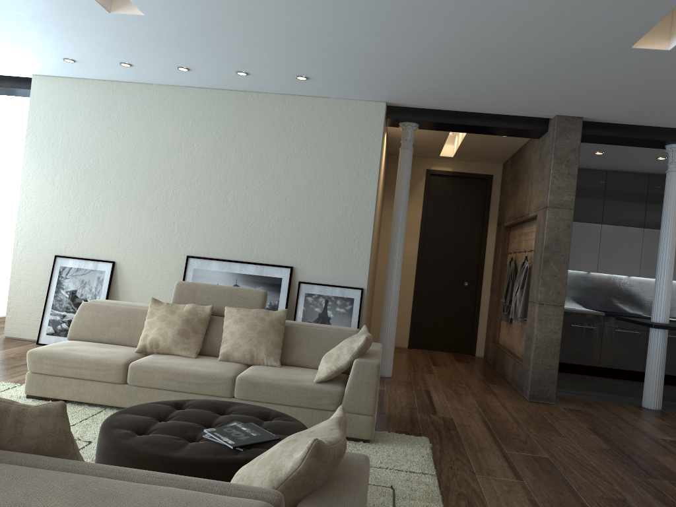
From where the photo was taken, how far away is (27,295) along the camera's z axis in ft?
21.6

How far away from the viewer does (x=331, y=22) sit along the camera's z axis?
4316 millimetres

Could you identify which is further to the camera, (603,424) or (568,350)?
(568,350)

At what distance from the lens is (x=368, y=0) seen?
12.8ft

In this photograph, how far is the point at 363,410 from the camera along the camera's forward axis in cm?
403

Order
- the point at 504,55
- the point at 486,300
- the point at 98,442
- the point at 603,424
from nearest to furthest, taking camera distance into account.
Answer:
the point at 98,442, the point at 504,55, the point at 603,424, the point at 486,300

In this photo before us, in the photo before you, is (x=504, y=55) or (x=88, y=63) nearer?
(x=504, y=55)

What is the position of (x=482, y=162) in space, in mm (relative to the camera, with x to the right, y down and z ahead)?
(2238, -1412, 9043)

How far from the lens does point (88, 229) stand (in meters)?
6.54

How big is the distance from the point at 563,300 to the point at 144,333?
4.12m

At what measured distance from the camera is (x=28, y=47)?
5658mm

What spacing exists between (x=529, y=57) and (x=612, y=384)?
4.99 m

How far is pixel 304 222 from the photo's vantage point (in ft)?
20.8

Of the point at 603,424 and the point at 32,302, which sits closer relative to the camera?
the point at 603,424

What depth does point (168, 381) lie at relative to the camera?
4149 mm

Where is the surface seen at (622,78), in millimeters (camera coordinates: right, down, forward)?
(2352, -1451, 4845)

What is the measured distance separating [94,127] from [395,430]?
4.69 meters

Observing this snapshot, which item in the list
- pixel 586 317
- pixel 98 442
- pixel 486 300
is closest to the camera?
pixel 98 442

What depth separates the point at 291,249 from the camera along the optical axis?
20.8 feet

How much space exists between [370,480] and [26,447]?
7.33 ft

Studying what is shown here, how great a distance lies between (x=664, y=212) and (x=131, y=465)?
6.11 m

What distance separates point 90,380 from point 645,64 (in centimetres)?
479

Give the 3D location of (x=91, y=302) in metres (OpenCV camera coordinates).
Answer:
(-2.08, 0.41, 4.93)
